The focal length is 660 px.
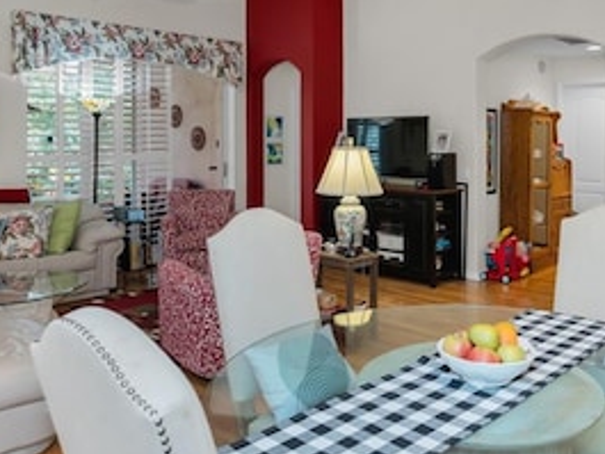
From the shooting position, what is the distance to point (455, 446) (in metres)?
1.44

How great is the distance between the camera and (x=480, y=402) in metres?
1.63

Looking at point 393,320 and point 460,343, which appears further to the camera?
point 393,320

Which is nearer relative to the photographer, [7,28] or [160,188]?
[7,28]

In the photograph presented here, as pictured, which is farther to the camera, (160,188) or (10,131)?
(160,188)

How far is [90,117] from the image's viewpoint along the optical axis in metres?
6.52

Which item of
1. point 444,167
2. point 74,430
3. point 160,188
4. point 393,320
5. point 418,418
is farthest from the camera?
point 160,188

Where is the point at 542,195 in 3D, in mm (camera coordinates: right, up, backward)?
(2783, 376, -7393)

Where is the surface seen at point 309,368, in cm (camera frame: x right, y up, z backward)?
(3, -41, -197)

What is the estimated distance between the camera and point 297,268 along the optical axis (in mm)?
2735

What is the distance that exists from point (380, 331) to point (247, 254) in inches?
22.6

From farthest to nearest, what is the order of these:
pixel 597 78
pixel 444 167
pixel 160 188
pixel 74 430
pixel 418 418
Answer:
pixel 597 78
pixel 160 188
pixel 444 167
pixel 418 418
pixel 74 430

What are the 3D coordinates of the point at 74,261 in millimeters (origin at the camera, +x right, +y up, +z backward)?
(-1739, -248, -5346)

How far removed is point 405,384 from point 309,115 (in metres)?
5.16

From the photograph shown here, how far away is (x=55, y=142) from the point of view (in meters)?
6.32

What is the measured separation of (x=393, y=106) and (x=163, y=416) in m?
5.76

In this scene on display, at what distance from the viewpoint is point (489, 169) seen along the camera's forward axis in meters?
6.39

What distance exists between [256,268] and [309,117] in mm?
4344

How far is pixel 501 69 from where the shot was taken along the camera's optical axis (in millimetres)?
6945

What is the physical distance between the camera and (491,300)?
5.33 meters

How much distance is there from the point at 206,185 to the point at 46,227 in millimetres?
2265

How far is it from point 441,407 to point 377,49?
17.5 feet

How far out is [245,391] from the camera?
6.32ft
